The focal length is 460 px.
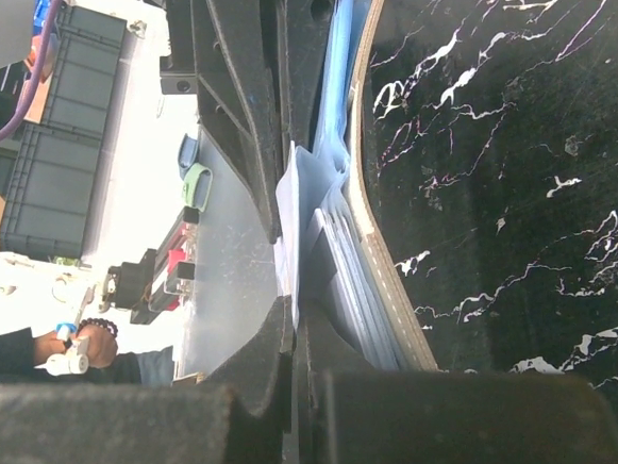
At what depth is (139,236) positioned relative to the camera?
7.461 feet

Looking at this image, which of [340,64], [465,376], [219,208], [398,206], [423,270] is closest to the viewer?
[465,376]

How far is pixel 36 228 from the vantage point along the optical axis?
2.10 m

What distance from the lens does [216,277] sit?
2.232ft

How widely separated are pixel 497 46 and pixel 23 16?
1065 millimetres

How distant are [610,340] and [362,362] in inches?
5.41

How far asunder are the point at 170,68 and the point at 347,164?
100 millimetres

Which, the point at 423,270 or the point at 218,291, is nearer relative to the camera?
the point at 423,270

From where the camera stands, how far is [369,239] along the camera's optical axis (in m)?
0.14

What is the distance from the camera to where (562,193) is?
20.4 centimetres

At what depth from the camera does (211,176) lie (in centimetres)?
81.3

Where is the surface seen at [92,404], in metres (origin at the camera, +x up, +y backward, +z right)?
(-0.012, -0.032, -0.015)

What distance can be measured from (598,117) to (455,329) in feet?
0.39

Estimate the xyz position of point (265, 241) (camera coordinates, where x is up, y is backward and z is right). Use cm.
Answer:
(-1.0, -52.1, -4.9)

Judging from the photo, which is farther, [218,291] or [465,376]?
[218,291]

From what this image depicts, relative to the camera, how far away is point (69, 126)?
91.74 inches

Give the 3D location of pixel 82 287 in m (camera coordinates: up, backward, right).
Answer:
(-0.131, -1.066, -0.531)

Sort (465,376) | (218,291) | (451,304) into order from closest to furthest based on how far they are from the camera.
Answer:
(465,376) → (451,304) → (218,291)

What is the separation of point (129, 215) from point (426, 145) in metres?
2.22

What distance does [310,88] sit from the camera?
0.16m

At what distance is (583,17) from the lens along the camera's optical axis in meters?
0.21

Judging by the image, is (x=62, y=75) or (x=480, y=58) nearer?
(x=480, y=58)

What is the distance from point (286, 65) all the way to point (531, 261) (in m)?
0.14
